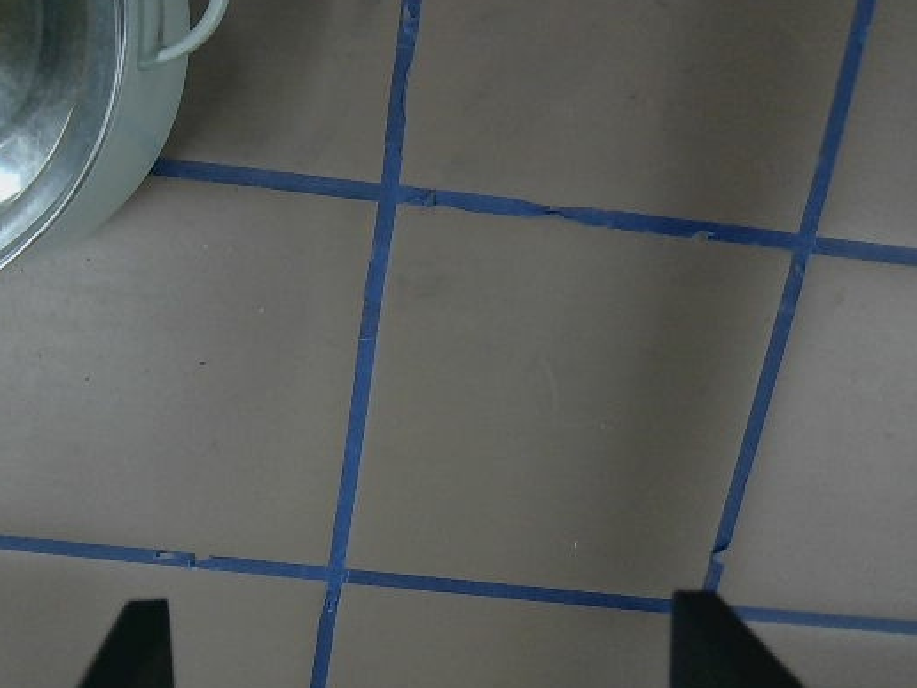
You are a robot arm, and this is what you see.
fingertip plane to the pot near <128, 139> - 0.202 m.
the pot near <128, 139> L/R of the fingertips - Left.
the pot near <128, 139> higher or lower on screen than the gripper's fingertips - Higher.
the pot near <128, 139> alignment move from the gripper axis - Left by 0.108 m; up by 0.111 m.
